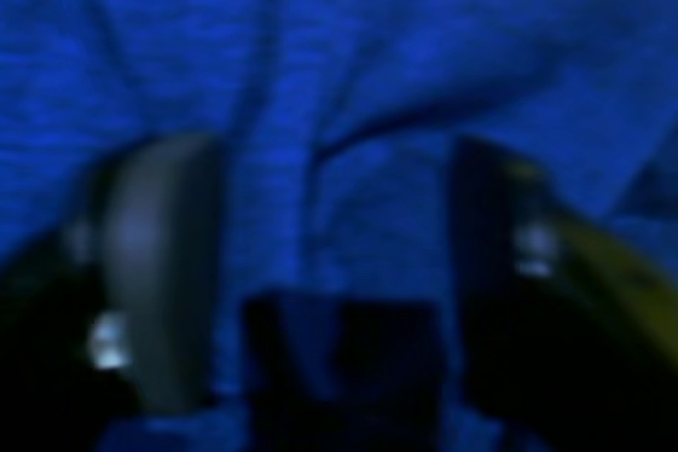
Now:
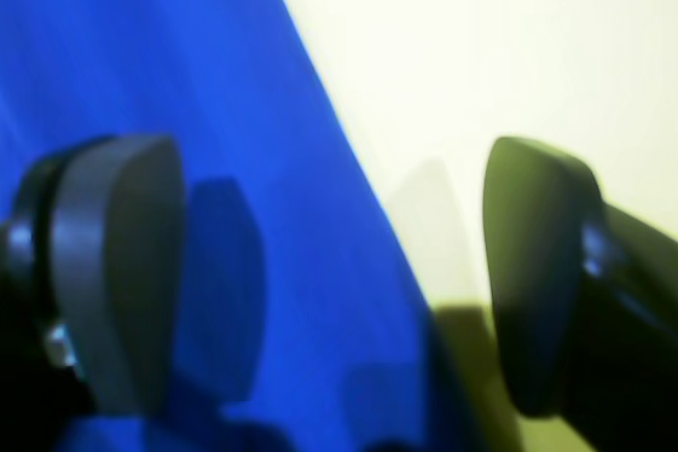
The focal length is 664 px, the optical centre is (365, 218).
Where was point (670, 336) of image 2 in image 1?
on the gripper
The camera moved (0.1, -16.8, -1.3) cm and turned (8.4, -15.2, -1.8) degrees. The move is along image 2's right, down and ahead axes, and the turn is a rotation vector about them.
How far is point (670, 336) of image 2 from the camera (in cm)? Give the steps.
In image 1: it moves with the camera, so can't triangulate
Depth by eye ≈ 6.5 cm
